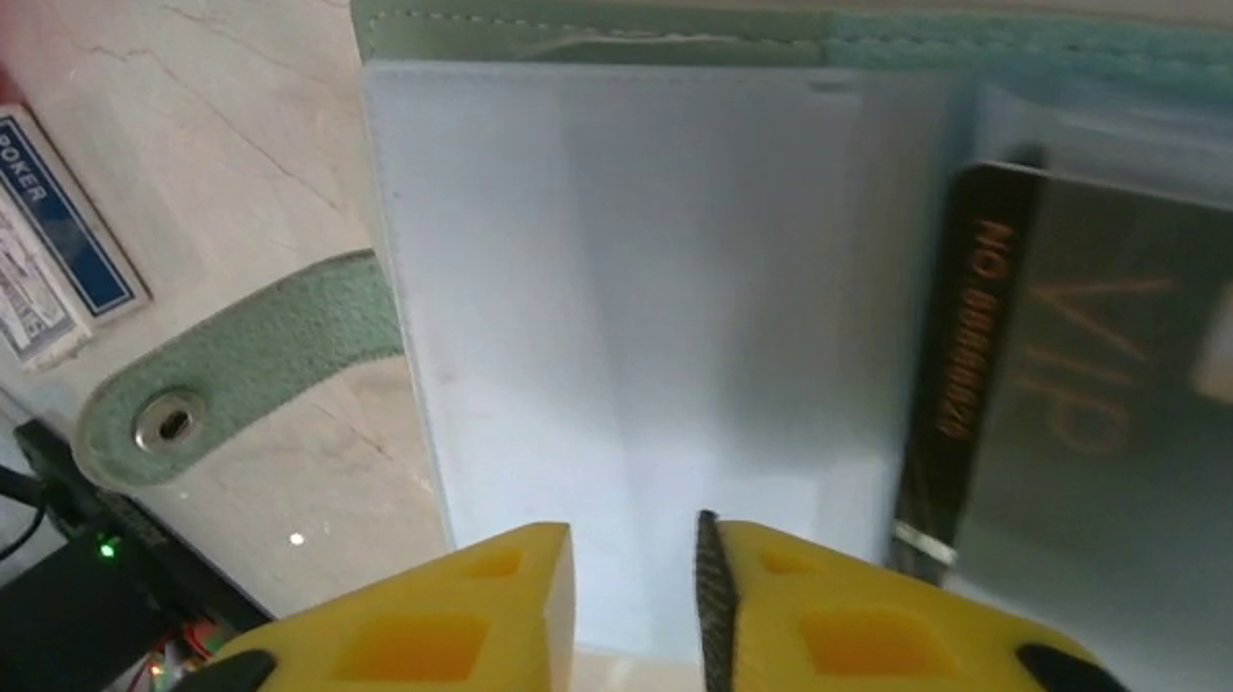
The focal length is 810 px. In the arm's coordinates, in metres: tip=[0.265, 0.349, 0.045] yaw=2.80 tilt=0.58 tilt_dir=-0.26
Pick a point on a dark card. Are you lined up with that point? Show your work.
Dark card: at (1132, 381)
Spot straight below the gripper: (703, 481)
Offset right in the image ≈ 0.040 m
Offset up in the image ≈ 0.030 m
Image right, in the arm's axes = (cos(yaw), sin(yaw)) = (cos(2.80), sin(2.80)) = (-0.942, 0.335)
Image up, in the arm's axes = (-sin(yaw), cos(yaw)) = (-0.335, -0.942)
Move = offset right × image right + offset up × image up = 0.040 × (-0.942, 0.335) + 0.030 × (-0.335, -0.942) = (-0.048, -0.015) m
Target = tip + move = (0.265, 0.349) + (-0.048, -0.015) = (0.217, 0.334) m
Length of the move = √((-0.048)² + (-0.015)²) = 0.050 m
Lined up (within 0.02 m)? 0.050 ≥ 0.02, so no
